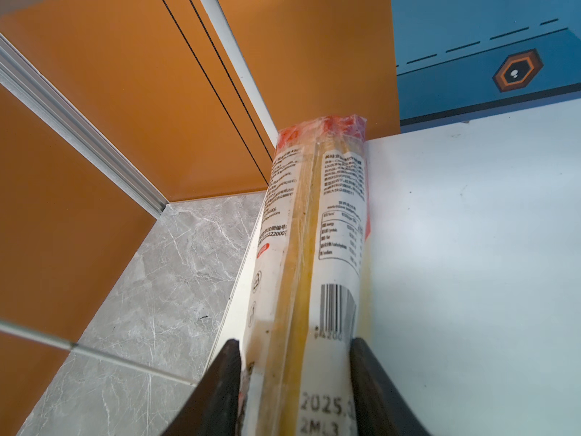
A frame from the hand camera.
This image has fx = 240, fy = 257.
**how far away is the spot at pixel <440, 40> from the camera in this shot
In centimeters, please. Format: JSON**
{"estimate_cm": 28.4}

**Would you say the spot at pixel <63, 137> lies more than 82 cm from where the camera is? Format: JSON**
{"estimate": false}

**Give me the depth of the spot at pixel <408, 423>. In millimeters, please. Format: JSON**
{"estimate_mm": 61}

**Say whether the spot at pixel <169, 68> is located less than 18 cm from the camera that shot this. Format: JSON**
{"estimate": false}

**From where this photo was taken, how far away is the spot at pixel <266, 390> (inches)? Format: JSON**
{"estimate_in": 3.8}

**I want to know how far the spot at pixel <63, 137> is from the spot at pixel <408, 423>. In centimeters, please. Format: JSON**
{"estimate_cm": 69.8}

